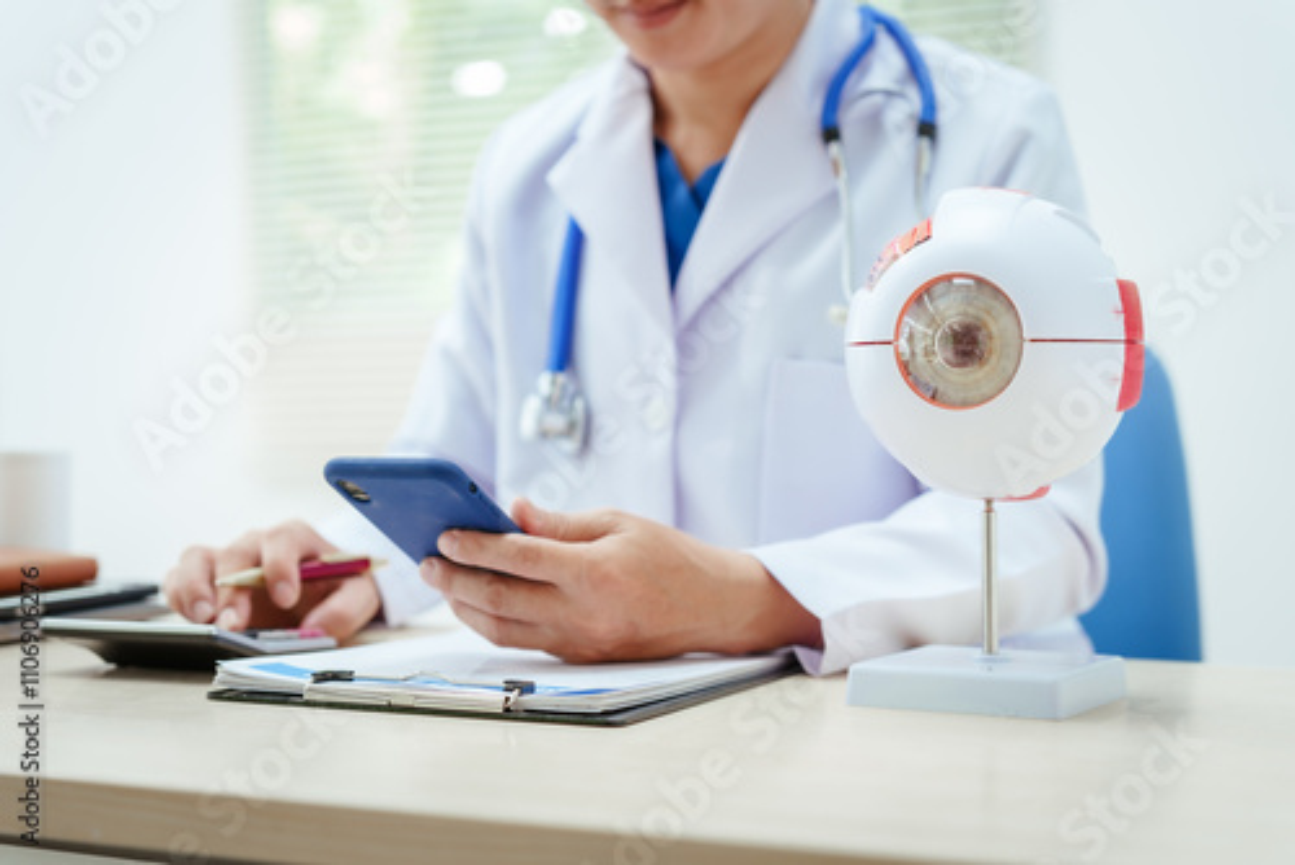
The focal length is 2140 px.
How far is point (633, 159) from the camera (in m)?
1.404
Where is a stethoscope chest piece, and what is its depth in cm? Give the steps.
Position in the image: (555, 413)
Opposite edges: (545, 371), (568, 451)
Span in the image = √((568 - 545)² + (451 - 371)²) = 83 px
Actual span ≈ 5.4 cm
Distance = focal length · actual span / span in the image = 2140 · 5.4 / 83 = 139.2 cm
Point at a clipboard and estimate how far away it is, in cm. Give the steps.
Position in the image: (488, 682)
Opposite edges: (213, 682), (788, 672)
Span in the image = √((788 - 213)² + (682 - 672)²) = 575 px
Actual span ≈ 26.7 cm
Distance = focal length · actual span / span in the image = 2140 · 26.7 / 575 = 99.4 cm
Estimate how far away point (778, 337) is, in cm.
133.5
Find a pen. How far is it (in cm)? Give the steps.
Position in the image: (309, 571)
Opposite edges: (216, 581), (384, 560)
Span in the image = √((384 - 216)² + (581 - 560)²) = 169 px
Actual span ≈ 9.9 cm
Distance = focal length · actual span / span in the image = 2140 · 9.9 / 169 = 125.4 cm
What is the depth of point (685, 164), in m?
1.432
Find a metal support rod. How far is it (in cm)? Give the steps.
Position in the image: (990, 578)
Opposite edges: (990, 501), (990, 653)
Span in the image = 653 - 501 = 152 px
Actual span ≈ 7.1 cm
Distance = focal length · actual span / span in the image = 2140 · 7.1 / 152 = 100.0 cm
